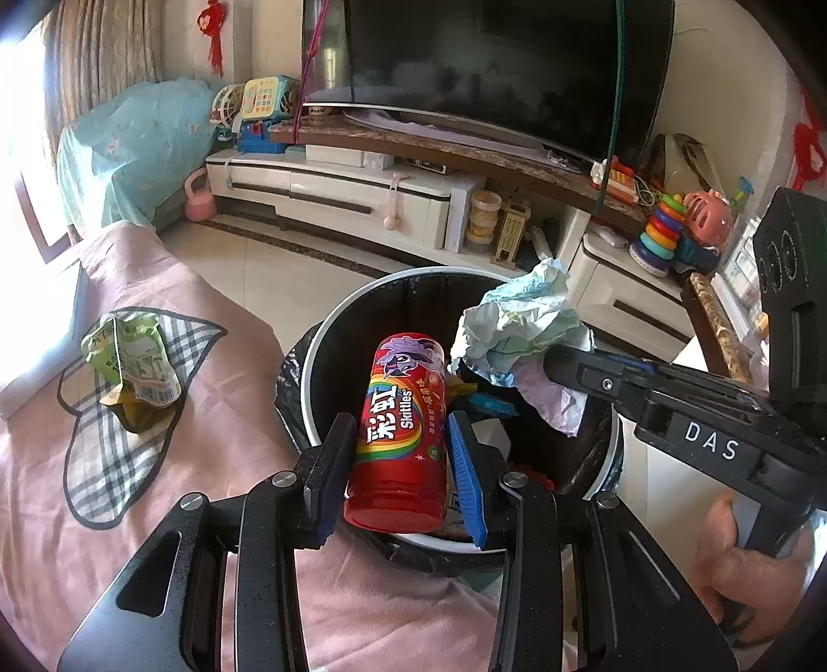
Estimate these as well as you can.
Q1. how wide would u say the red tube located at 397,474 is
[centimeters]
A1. Around 3.1 cm across.

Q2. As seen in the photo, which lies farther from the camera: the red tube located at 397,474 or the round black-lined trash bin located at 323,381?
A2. The round black-lined trash bin, I'd say.

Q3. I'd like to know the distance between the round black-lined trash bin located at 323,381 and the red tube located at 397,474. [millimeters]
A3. They're about 107 mm apart.

